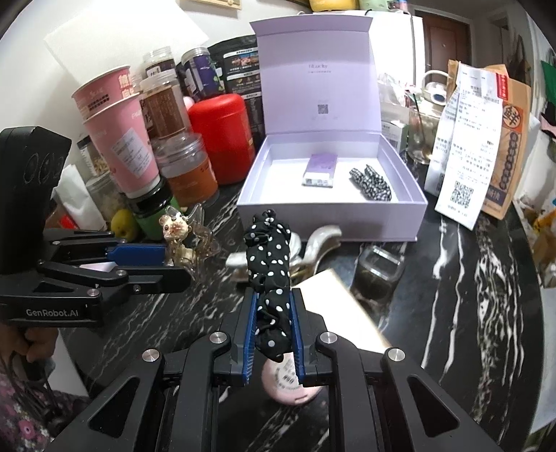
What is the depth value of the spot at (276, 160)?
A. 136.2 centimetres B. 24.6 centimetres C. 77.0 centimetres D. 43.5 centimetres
D. 43.5 centimetres
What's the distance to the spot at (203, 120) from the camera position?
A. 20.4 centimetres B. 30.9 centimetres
B. 30.9 centimetres
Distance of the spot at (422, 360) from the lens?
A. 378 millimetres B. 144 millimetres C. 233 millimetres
B. 144 millimetres
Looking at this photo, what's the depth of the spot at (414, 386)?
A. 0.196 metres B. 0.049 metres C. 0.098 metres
B. 0.049 metres
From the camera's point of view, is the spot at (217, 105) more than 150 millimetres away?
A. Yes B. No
A. Yes
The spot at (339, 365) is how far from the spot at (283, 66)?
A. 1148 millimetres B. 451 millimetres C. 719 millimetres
B. 451 millimetres
